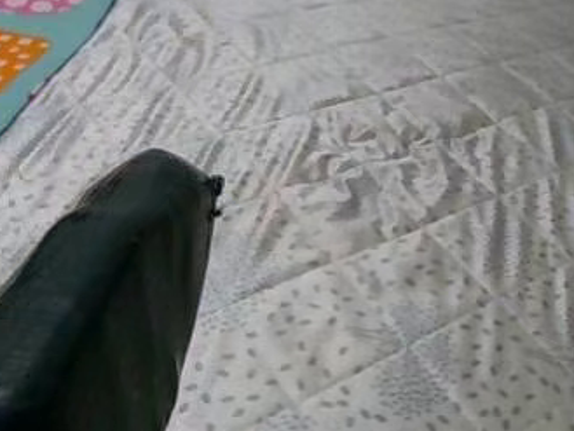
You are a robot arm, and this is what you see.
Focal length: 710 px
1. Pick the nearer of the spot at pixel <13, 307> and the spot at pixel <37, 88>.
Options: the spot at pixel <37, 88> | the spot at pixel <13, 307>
the spot at pixel <13, 307>
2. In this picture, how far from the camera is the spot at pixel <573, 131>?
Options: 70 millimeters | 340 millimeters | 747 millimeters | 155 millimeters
747 millimeters
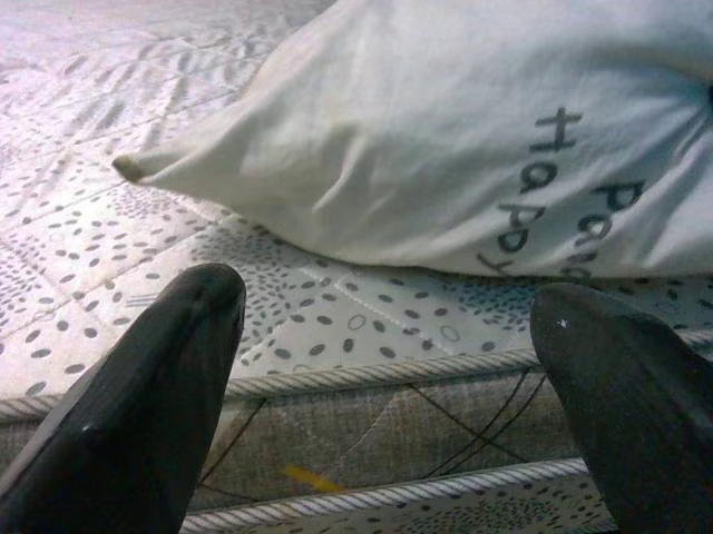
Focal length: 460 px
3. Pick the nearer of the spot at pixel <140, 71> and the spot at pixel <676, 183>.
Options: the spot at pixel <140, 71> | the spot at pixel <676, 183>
the spot at pixel <676, 183>
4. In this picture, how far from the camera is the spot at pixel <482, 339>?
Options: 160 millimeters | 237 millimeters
237 millimeters
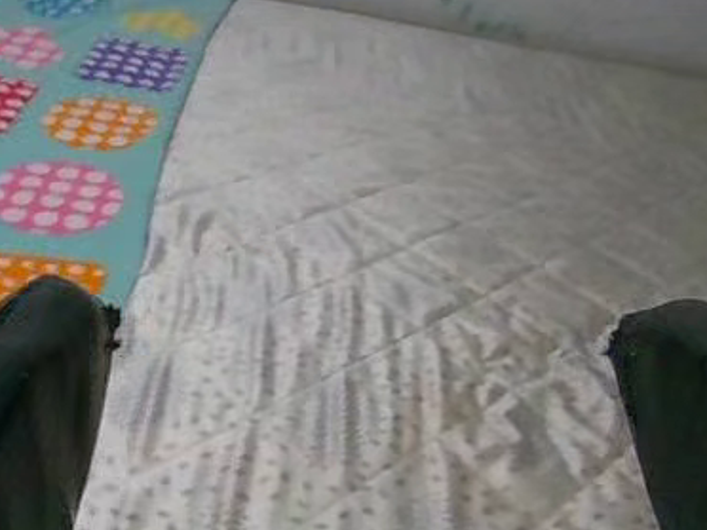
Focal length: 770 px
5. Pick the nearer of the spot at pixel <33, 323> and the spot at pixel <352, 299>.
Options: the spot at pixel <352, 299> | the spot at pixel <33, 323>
the spot at pixel <33, 323>
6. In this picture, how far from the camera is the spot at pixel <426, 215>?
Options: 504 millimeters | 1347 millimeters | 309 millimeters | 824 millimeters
824 millimeters
